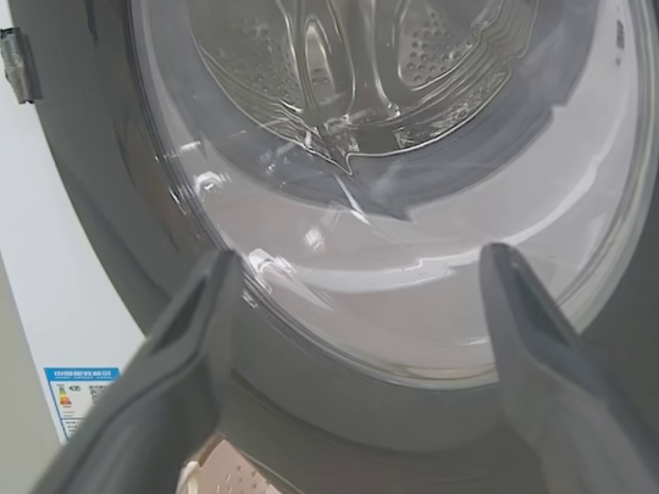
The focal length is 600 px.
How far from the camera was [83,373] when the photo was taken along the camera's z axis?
600 mm

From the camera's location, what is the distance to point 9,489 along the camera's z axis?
0.653 meters

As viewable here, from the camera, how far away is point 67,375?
0.600 m

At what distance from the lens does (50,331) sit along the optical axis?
0.569 metres

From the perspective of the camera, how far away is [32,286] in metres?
0.540

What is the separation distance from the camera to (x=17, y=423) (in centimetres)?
72.6

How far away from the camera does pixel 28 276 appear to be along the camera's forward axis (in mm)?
533
